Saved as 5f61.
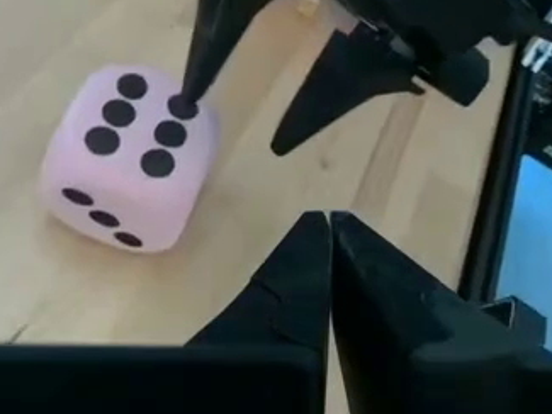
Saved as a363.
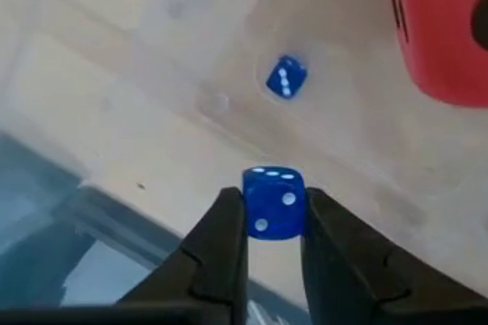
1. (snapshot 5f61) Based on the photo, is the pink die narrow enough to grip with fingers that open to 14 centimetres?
Yes
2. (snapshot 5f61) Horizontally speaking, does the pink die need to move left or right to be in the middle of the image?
Right
